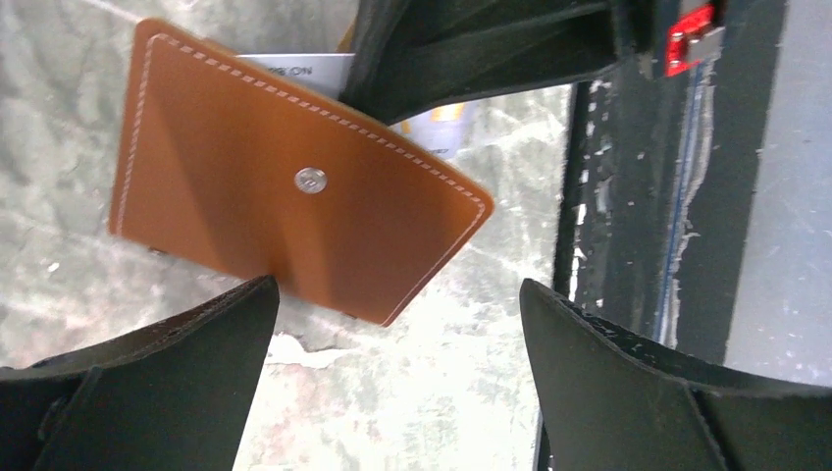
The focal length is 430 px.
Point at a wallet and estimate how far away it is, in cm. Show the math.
Pixel: (273, 185)
Opposite edges: (124, 121), (451, 257)
Apparent size = sqrt((451 - 124)**2 + (257 - 121)**2) = 354 px
Actual size ~ 10.4 cm
Depth = focal length * actual size / apparent size = 430 * 10.4 / 354 = 12.6 cm
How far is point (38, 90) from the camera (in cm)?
13.5
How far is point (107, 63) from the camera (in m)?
0.139
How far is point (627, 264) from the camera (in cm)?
22.4
